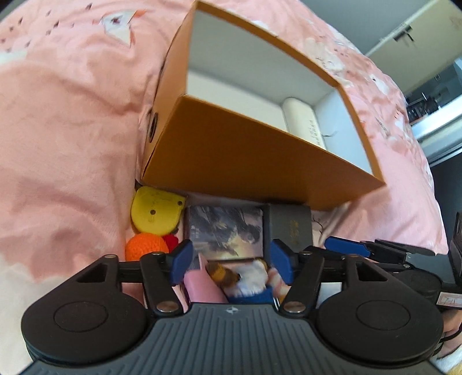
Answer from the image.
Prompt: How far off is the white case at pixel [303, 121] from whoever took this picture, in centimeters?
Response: Roughly 35.4 centimeters

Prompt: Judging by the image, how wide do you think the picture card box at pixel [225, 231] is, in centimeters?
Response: Roughly 5.9 centimeters

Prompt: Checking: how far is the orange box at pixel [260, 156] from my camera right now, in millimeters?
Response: Roughly 171 millimeters

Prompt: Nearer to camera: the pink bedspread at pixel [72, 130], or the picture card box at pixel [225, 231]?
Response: The pink bedspread

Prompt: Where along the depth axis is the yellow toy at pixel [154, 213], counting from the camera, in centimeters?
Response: Roughly 20.4 centimeters

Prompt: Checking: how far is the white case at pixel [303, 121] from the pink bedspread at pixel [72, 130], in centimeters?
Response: Roughly 34.6 centimeters

